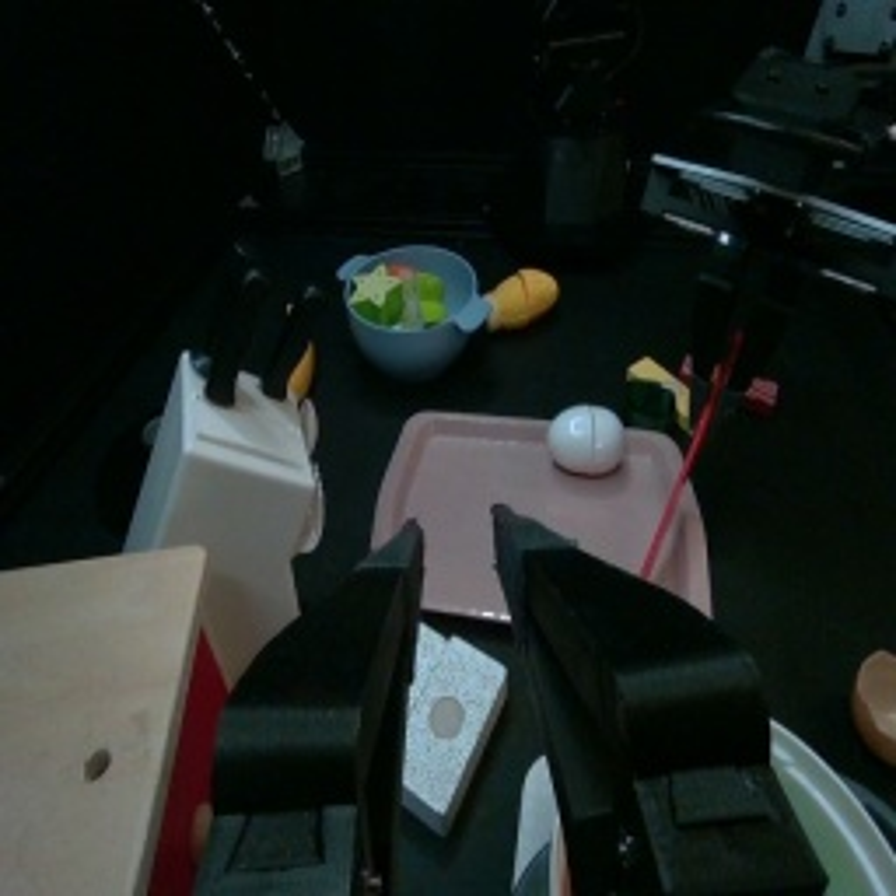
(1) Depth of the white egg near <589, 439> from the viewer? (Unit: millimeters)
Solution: About 413 millimeters.
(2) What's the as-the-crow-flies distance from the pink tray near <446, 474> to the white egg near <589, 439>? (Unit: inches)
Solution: About 4.4 inches.
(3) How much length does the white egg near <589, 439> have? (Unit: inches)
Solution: About 2.3 inches.
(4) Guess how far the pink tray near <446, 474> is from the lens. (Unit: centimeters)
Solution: About 43.7 centimeters.
